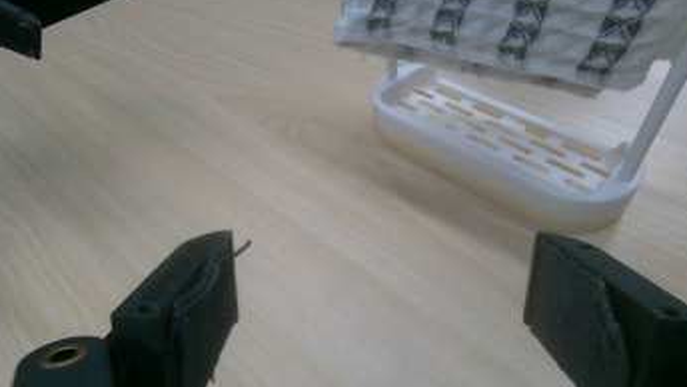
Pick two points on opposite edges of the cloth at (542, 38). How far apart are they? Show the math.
True size ~ 14.7 cm
Edges: (336, 38), (684, 38)
Apparent size = 684 - 336 = 348 px
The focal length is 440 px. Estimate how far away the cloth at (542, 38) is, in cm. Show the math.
Depth = focal length * true size / apparent size = 440 * 14.7 / 348 = 18.6 cm
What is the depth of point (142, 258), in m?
0.249
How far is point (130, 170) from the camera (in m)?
0.301
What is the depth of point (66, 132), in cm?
33.9
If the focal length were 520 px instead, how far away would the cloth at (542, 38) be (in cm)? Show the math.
Depth = focal length * true size / apparent size = 520 * 14.7 / 348 = 22.0 cm
